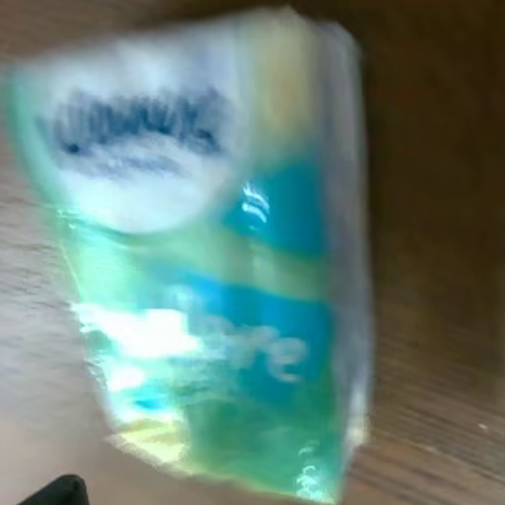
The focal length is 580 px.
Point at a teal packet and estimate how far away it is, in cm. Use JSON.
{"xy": [186, 131], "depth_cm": 7.1}
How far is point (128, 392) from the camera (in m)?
0.094
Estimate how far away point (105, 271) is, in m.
0.084
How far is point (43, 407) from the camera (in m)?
0.154
